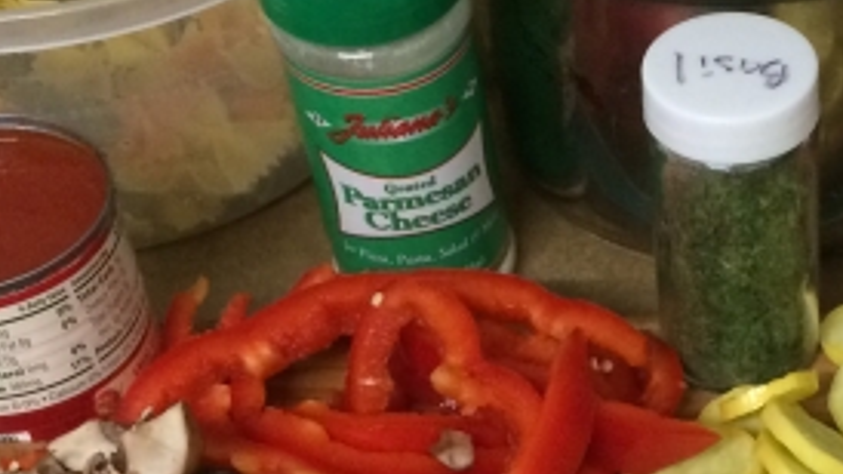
The small spice jar on rack at (736, 195) lies at roughly 736 millimetres from the camera.
The small spice jar on rack at (736, 195) and the green-capped spice jar at (379, 56) sit about 97 millimetres from each other.
The actual distance between point (518, 395) and point (170, 87) is close to 140 millimetres.
The z-distance from the camera to the green-capped spice jar at (379, 56) is 737 millimetres.
From where the picture was taken, point (518, 395) is about 741 millimetres away.
From the viewpoint of this photo, point (687, 355) is 781 millimetres away.
